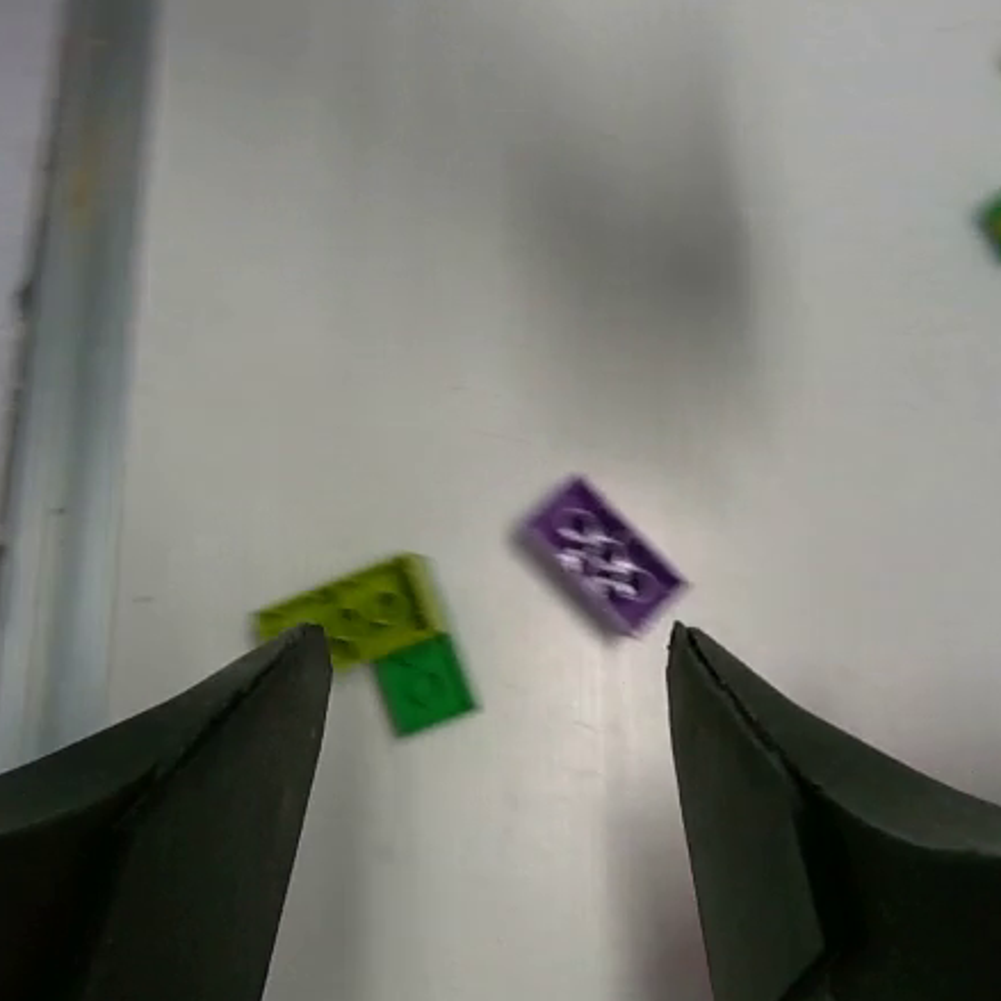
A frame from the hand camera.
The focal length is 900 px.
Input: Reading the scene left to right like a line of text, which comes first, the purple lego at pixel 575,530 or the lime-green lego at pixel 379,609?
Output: The lime-green lego.
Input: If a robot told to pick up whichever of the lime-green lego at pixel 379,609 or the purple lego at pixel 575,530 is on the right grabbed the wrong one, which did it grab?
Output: The lime-green lego.
